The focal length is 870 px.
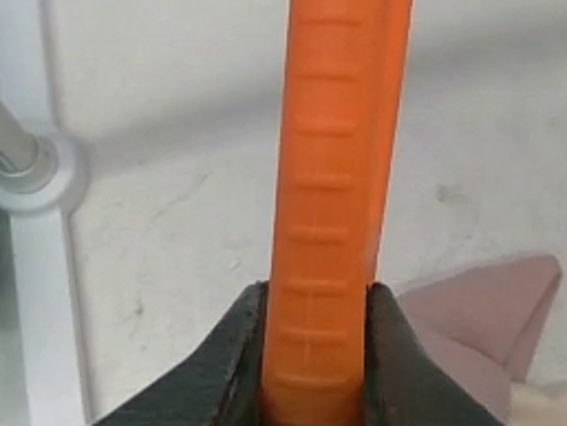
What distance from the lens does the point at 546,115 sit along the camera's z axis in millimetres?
523

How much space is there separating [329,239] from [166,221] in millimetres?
435

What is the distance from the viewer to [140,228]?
1.724ft

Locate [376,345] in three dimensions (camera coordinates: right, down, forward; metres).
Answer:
(0.012, 0.017, 0.112)

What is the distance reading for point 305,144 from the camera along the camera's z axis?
9.5 cm

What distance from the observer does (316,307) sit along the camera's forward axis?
0.099m

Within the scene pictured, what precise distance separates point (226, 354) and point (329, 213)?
0.082 feet

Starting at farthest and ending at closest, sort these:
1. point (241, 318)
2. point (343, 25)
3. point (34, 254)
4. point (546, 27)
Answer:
point (546, 27) > point (34, 254) > point (241, 318) > point (343, 25)

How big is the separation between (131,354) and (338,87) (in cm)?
43.3

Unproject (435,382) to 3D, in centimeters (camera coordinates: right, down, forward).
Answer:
(1.7, 1.9, 9.8)

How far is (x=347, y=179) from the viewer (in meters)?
0.096

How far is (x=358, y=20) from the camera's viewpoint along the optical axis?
0.093 m

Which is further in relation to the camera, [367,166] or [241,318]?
[241,318]

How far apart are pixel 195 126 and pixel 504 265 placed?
0.205 m

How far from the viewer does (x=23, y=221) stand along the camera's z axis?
508mm

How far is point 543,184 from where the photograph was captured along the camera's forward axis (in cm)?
51.2

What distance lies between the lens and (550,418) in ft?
1.558

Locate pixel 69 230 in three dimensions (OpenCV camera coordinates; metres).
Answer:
(-0.124, 0.010, 0.520)

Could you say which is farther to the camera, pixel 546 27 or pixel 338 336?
pixel 546 27

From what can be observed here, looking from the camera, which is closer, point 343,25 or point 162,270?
point 343,25

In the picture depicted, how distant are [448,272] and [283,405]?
1.352ft

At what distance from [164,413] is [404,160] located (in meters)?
0.444

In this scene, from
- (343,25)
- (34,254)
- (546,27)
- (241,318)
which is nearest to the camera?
(343,25)
